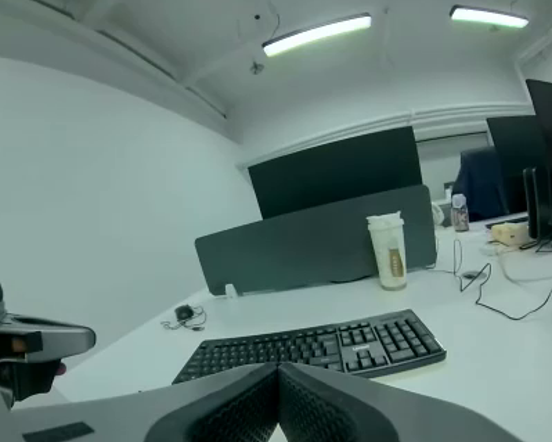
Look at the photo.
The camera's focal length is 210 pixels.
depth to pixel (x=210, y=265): 0.8 metres
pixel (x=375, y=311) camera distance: 0.4 metres
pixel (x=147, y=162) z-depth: 1.7 metres
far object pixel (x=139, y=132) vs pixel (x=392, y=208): pixel (x=139, y=132)
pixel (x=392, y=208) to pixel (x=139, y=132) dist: 2.1 metres
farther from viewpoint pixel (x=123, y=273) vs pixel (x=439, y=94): pixel (x=439, y=94)
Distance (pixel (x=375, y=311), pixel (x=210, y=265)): 0.6 metres
